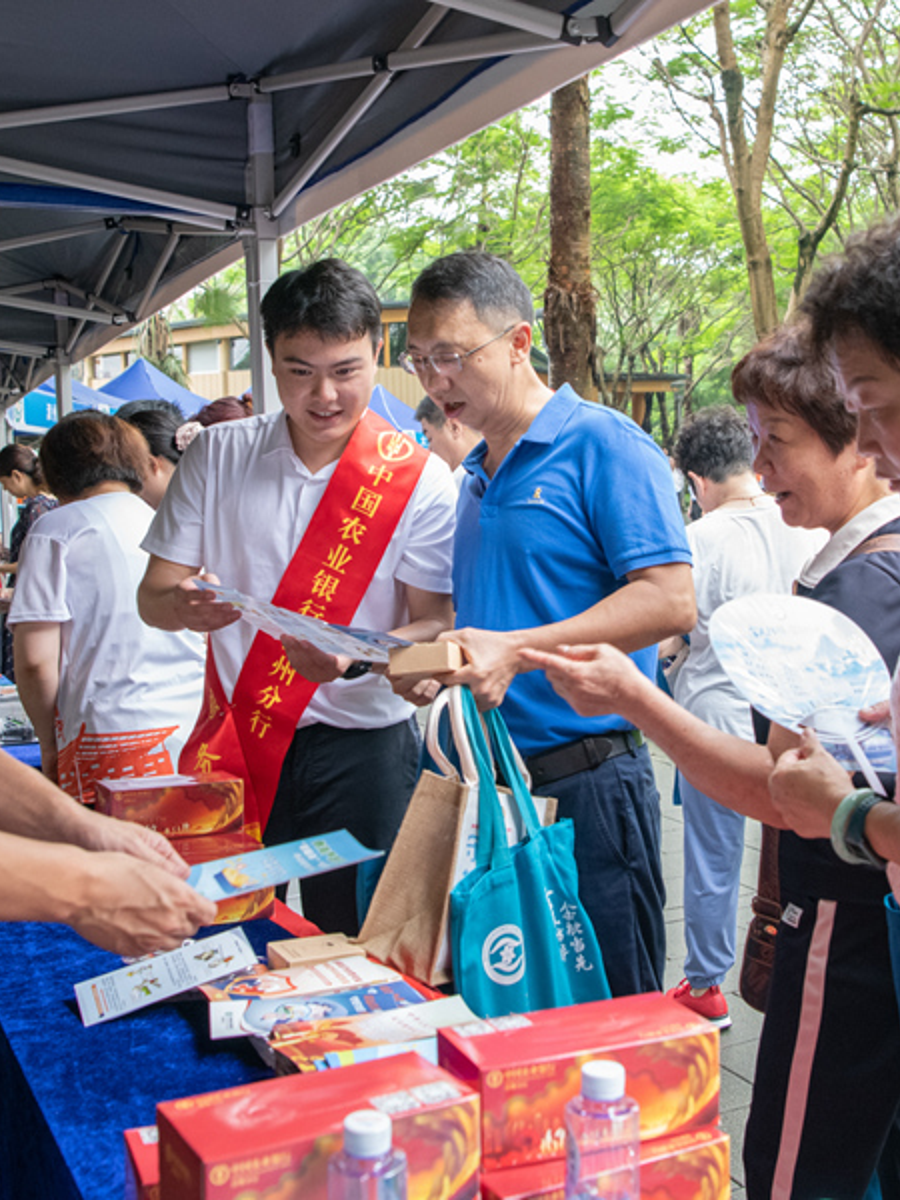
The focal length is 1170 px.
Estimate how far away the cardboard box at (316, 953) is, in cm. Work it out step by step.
Endpoints: (267, 961), (361, 945)
Real span ~ 15.2 cm
Span in the image = sqrt((361 - 267)**2 + (961 - 945)**2) = 95 px
Distance from the camera = focal length * real span / span in the image = 1170 * 15.2 / 95 = 187.2 cm
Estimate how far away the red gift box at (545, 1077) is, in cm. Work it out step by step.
Endpoints: (456, 1077), (715, 1031)
Real span ~ 27.0 cm
Span in the image = sqrt((715 - 456)**2 + (1077 - 1031)**2) = 263 px
Distance from the camera = focal length * real span / span in the image = 1170 * 27.0 / 263 = 120.1 cm
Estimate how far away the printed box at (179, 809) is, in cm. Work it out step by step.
Endpoints: (99, 810), (244, 799)
Real span ~ 29.3 cm
Span in the image = sqrt((244 - 99)**2 + (810 - 799)**2) = 145 px
Distance from the camera = focal length * real span / span in the image = 1170 * 29.3 / 145 = 236.4 cm
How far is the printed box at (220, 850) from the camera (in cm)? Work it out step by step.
Endpoints: (214, 832), (236, 922)
Real span ~ 18.0 cm
Span in the image = sqrt((236 - 214)**2 + (922 - 832)**2) = 93 px
Distance from the camera = focal length * real span / span in the image = 1170 * 18.0 / 93 = 226.5 cm
